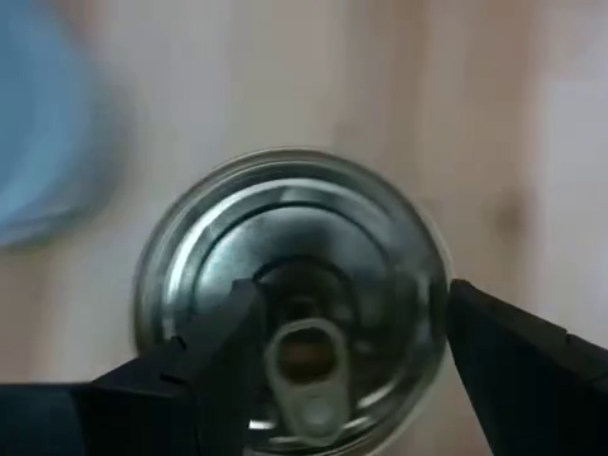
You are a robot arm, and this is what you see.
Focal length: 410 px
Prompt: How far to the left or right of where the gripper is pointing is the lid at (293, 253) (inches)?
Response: left: 0.7 inches

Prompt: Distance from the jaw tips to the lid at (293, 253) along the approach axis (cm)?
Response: 2.7 centimeters

